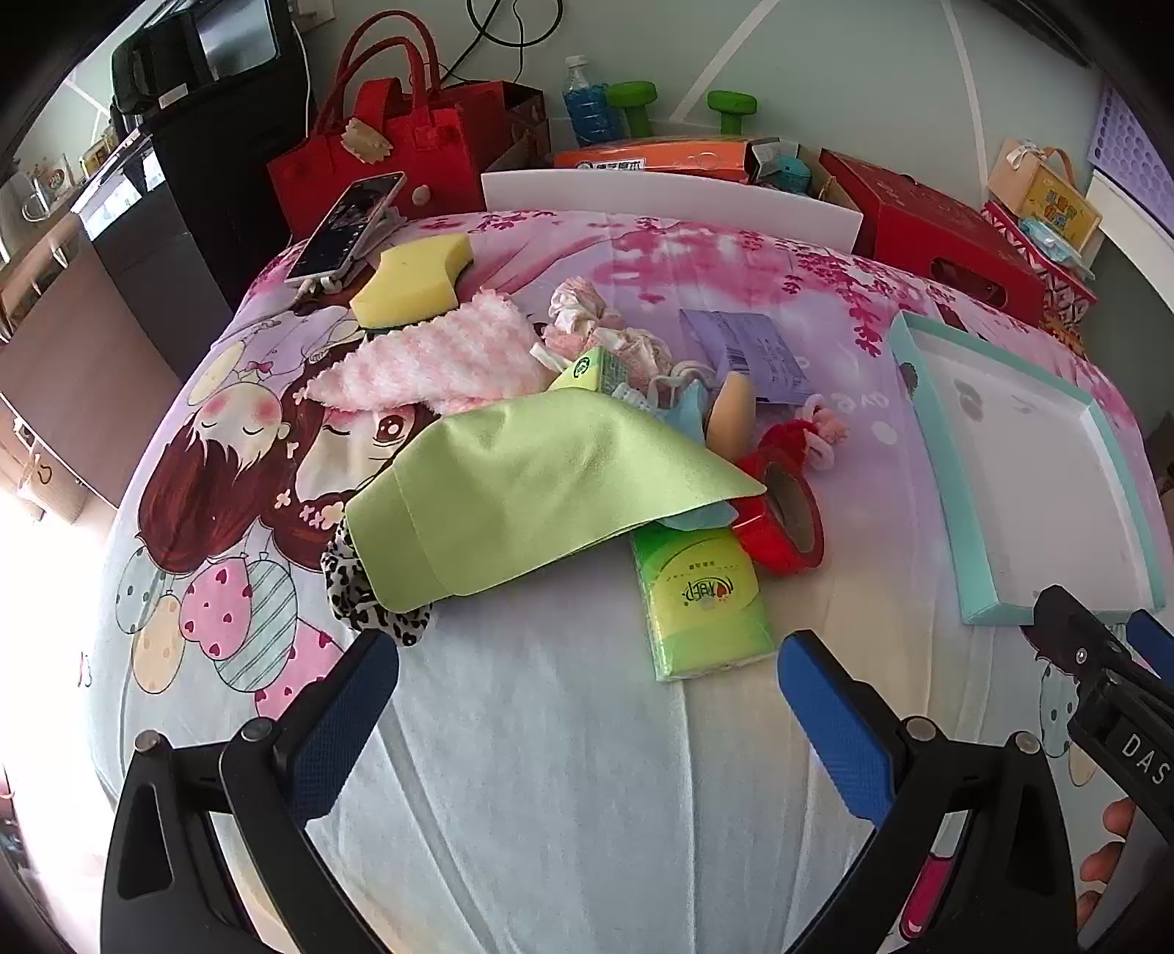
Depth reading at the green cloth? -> I'd estimate 0.174 meters.
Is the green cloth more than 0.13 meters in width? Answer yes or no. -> no
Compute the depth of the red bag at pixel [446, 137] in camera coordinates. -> Its depth is about 0.337 meters.
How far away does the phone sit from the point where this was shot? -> Around 0.325 meters.
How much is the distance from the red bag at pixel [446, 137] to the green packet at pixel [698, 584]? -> They're about 0.485 meters apart.
